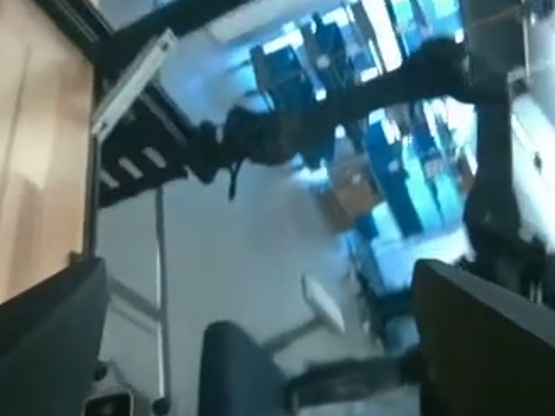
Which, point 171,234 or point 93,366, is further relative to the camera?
point 171,234

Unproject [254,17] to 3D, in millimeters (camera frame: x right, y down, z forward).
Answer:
(-201, -1620, 4582)

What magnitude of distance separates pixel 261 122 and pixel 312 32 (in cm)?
406.2

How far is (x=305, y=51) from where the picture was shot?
15.234ft

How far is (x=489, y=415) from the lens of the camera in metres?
0.088

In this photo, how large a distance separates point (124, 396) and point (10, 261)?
133mm

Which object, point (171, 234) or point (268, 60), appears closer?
point (171, 234)

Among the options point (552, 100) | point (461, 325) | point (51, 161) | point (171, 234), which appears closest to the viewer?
point (461, 325)

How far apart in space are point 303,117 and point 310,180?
414.7 cm

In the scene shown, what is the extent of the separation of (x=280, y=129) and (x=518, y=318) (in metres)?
0.724

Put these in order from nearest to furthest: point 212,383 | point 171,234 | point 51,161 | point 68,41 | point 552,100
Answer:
1. point 51,161
2. point 68,41
3. point 212,383
4. point 171,234
5. point 552,100

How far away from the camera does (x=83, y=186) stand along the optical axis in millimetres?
530

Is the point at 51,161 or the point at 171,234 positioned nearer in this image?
the point at 51,161

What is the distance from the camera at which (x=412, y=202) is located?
4.804 metres

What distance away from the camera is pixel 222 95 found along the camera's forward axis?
4.287 meters

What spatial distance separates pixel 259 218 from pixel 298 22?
5.658 feet

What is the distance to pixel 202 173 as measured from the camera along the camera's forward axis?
84.2 cm

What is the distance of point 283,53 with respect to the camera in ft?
15.235

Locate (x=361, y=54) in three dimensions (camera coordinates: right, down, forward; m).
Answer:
(0.690, -1.289, 4.627)

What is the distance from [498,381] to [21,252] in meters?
0.402

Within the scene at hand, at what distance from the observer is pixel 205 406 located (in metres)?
1.446

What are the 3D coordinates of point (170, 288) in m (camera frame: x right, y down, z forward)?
(-0.491, 0.362, 2.468)

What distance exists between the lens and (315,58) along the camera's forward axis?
465.0 centimetres
